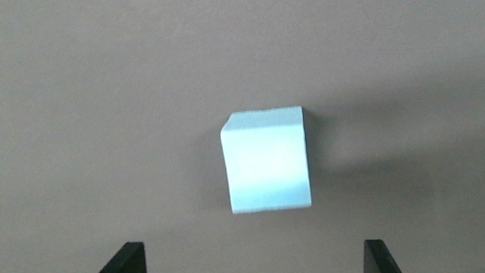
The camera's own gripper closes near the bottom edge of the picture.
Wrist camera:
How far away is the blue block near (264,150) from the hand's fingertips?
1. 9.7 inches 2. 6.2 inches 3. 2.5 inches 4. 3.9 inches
4. 3.9 inches
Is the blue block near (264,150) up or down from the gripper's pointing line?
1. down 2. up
2. up
